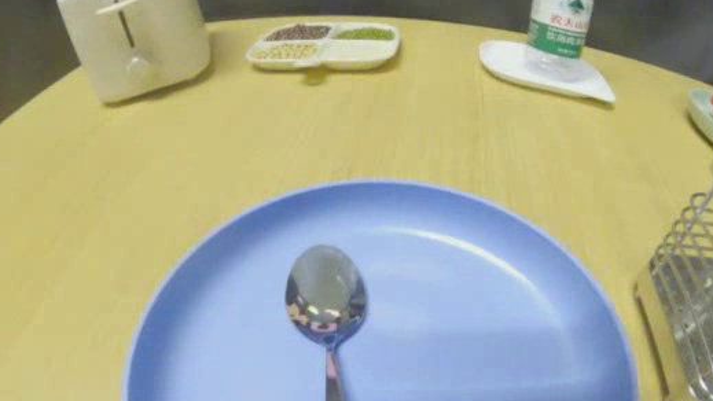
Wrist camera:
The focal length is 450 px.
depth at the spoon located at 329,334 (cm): 18.3
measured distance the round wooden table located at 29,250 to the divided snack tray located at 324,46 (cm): 36.0
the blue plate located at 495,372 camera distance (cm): 17.1
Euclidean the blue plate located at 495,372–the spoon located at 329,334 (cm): 7.5
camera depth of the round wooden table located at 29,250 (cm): 24.4
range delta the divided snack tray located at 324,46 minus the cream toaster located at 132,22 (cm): 9.8
